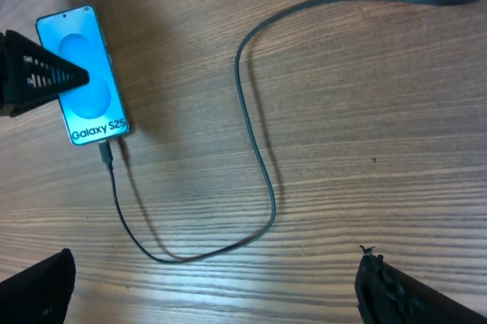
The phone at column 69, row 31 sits 0.327 m from the gripper's fingertips.
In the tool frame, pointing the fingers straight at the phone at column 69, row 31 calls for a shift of 0.162 m left and 0.068 m up.
